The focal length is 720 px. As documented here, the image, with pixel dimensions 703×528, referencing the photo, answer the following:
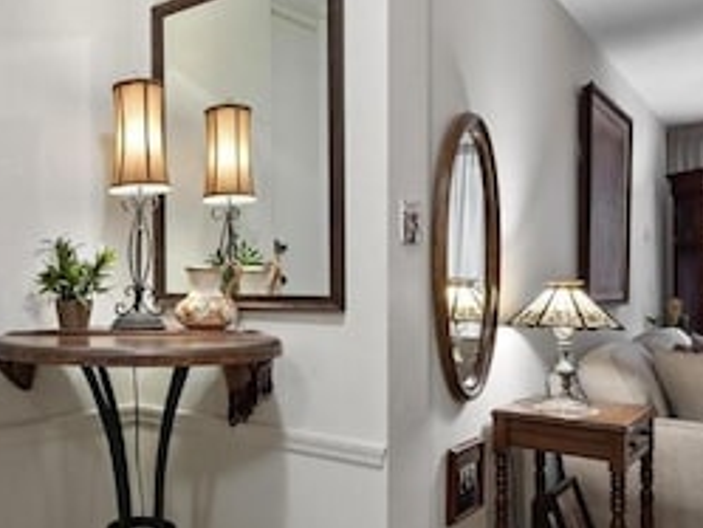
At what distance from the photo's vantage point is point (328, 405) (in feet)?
6.62

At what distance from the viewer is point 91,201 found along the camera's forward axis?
2.16 metres

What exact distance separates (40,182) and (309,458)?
1106mm

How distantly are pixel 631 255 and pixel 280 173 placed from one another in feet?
11.2

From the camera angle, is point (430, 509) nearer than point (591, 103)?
Yes

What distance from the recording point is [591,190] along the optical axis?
4.04 metres

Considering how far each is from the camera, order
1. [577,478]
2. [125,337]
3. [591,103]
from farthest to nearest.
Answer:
[591,103] > [577,478] > [125,337]

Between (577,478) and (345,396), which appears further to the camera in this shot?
(577,478)

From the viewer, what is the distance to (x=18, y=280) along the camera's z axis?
190 centimetres

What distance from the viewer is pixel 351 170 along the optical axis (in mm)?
2013

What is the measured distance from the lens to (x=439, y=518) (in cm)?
224

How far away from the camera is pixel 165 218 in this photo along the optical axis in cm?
232

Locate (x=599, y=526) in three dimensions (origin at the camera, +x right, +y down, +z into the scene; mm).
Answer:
(894, 1037, 3218)

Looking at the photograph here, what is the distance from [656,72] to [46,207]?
4.10 meters

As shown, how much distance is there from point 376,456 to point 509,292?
120cm

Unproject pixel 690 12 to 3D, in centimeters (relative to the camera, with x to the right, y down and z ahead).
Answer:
(145, -116, 400)

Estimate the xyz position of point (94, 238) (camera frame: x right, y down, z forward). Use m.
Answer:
(-0.82, -0.08, 2.17)

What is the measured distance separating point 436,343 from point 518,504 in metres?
0.93

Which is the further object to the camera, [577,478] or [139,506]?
[577,478]

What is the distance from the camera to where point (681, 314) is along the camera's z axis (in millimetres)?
5738

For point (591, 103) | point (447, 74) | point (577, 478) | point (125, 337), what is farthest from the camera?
point (591, 103)

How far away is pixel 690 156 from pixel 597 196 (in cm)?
288

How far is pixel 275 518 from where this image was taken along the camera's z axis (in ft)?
6.77
